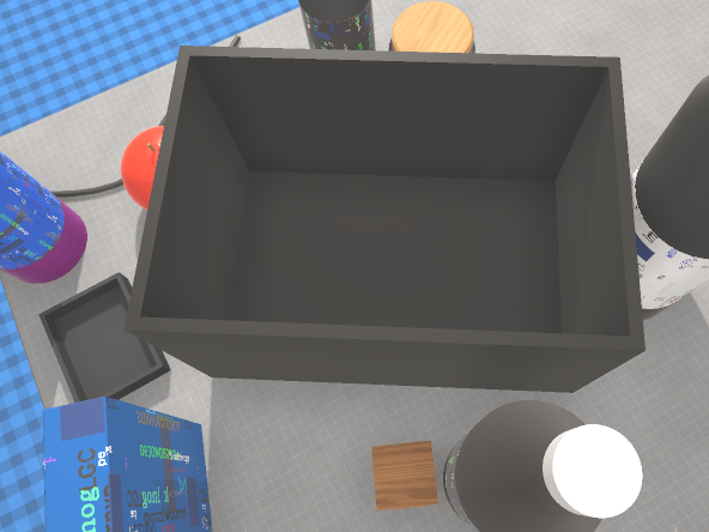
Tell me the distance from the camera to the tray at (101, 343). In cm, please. 55.2 cm
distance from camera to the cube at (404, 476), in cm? 45.4 cm
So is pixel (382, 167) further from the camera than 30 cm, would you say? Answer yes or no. yes
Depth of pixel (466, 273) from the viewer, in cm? 54.3 cm
